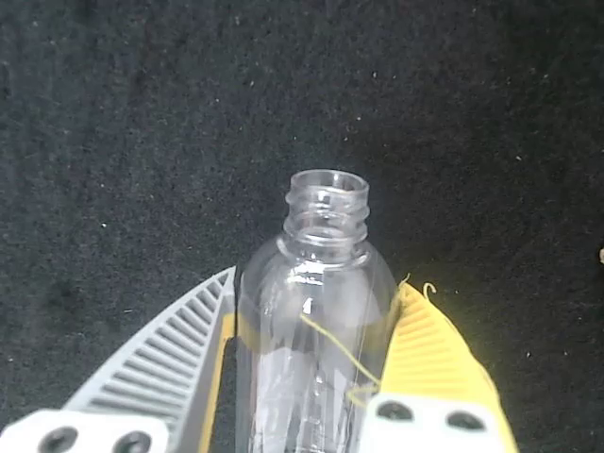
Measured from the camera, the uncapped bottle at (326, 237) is 10 centimetres away.
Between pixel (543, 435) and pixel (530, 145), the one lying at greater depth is pixel (543, 435).
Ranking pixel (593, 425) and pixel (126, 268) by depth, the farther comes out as pixel (593, 425).
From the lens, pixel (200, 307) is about 11 centimetres away.
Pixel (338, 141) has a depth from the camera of 13 centimetres.
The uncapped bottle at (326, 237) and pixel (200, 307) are 4 centimetres apart.
